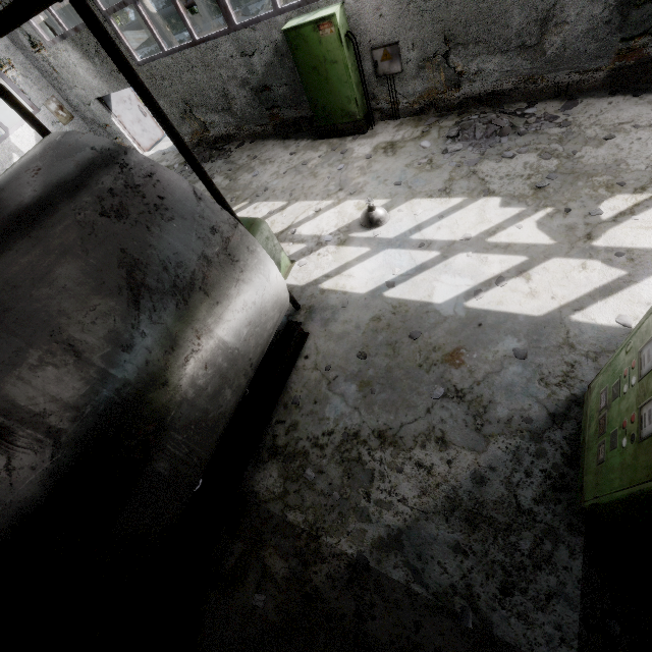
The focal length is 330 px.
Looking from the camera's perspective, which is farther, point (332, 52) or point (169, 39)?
point (169, 39)

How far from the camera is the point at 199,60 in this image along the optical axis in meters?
9.02

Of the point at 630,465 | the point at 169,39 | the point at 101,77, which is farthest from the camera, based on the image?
the point at 169,39

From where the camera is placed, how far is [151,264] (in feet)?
9.73

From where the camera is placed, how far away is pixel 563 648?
9.42 ft

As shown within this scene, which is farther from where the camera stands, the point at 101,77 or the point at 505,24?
the point at 101,77

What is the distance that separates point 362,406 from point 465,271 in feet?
8.96

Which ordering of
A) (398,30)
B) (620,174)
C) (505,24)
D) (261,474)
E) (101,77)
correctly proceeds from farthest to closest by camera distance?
1. (101,77)
2. (398,30)
3. (505,24)
4. (620,174)
5. (261,474)

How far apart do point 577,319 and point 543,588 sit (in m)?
3.09

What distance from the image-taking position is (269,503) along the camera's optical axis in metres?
4.38

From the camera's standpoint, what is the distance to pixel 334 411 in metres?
4.76

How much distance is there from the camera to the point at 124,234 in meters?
2.91

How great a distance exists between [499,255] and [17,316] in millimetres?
5878

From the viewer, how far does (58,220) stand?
2.79 metres

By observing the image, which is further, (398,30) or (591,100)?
(398,30)

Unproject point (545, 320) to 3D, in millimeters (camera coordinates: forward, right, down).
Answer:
(4410, 2970, -76)

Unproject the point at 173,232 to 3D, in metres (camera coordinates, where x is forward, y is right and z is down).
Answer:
(3.11, -1.45, -0.89)

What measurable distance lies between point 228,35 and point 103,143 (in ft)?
24.3

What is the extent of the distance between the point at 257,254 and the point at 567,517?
4.28 meters

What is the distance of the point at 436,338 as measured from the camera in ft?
15.8

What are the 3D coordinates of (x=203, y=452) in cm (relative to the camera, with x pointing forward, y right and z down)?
(365, -137, 142)

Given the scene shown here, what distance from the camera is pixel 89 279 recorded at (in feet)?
8.93

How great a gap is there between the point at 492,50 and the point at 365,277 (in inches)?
209
